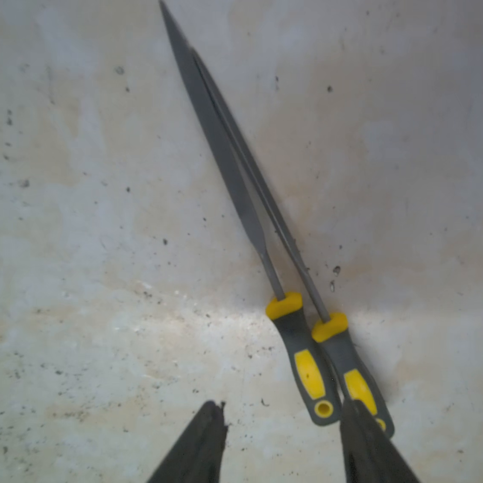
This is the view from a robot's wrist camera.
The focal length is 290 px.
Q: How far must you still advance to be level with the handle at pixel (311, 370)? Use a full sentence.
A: The along-axis distance from the fingertips to the handle at pixel (311, 370) works out to 28 mm.
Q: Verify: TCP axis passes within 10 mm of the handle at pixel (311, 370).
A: No
